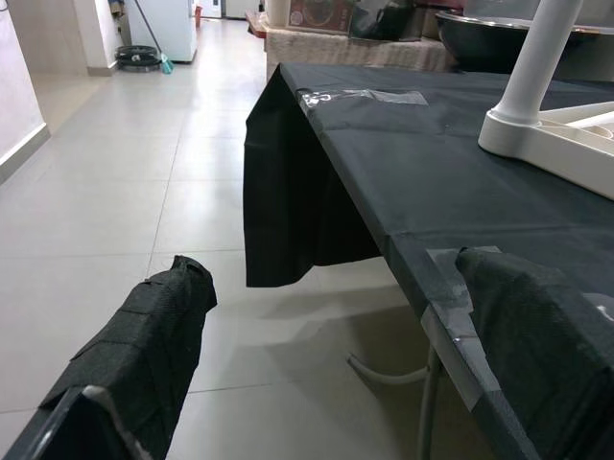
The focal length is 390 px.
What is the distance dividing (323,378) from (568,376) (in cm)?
94.7

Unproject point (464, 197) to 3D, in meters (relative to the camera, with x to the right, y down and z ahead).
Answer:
(0.132, -0.026, 0.339)

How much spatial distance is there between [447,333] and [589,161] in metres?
0.28

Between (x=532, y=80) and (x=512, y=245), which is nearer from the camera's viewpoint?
(x=512, y=245)

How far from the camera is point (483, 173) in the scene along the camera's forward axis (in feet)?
1.27

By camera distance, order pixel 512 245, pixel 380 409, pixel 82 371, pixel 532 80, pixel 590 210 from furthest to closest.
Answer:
pixel 380 409
pixel 532 80
pixel 590 210
pixel 512 245
pixel 82 371

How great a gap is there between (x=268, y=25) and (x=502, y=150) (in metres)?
0.91

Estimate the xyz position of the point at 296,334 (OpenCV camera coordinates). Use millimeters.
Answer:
(-41, 290, 1057)

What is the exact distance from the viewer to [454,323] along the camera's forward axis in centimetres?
21.2

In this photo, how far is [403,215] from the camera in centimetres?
30.5

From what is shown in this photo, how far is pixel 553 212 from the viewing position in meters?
0.33

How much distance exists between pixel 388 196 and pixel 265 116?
51.2 cm

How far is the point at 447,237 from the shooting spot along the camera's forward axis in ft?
0.93

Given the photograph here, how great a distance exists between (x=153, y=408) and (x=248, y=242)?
2.802 ft

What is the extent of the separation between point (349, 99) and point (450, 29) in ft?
1.87

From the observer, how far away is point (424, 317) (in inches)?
8.92

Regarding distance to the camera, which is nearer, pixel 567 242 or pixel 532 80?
pixel 567 242

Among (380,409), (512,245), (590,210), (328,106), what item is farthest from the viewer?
(380,409)

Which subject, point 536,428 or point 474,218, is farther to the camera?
point 474,218

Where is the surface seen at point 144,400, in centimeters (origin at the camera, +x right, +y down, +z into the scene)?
(-2.8, 2.9, 6.6)

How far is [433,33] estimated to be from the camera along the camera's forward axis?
119.9 cm

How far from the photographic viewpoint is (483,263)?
9.4 cm

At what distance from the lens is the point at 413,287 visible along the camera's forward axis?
0.792 ft
